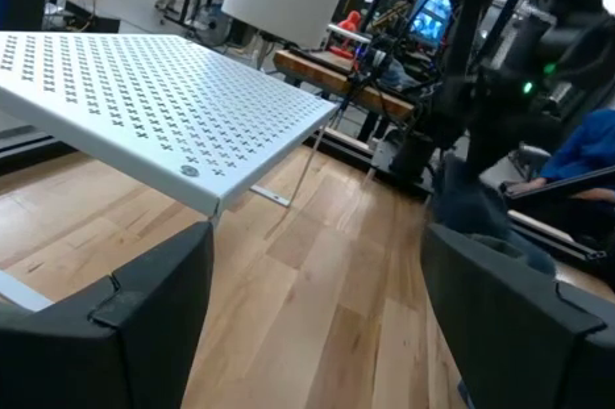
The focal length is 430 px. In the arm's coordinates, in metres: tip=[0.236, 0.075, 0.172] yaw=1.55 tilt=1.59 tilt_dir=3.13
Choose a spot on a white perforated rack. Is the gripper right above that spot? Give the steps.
White perforated rack: pixel (119, 86)
Going straight down, the gripper lands: below the picture
Gap right in the picture ~ -0.121 m
Gap up in the picture ~ 0.204 m
Picture right, in the arm's axes = (cos(yaw), sin(yaw)) = (cos(1.55), sin(1.55)) = (0.021, 1.000)
Picture up, in the arm's axes = (-sin(yaw), cos(yaw)) = (-1.000, 0.021)
Move = gap right * picture right + gap up * picture up = -0.121 * (0.021, 1.000) + 0.204 * (-1.000, 0.021) = (-0.207, -0.117) m
Goal = tip + move = (0.236, 0.075) + (-0.207, -0.117) = (0.029, -0.042) m
Distance to move = sqrt((-0.207)**2 + (-0.117)**2) = 0.238 m
Lined up (within 0.02 m)? 0.238 >= 0.02, so no
